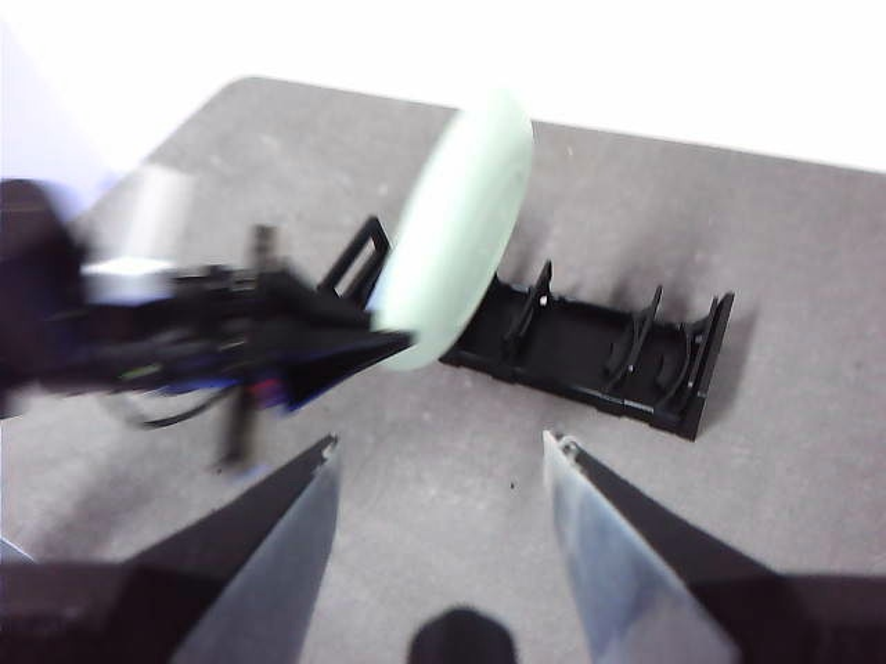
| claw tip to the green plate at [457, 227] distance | 280 mm. |
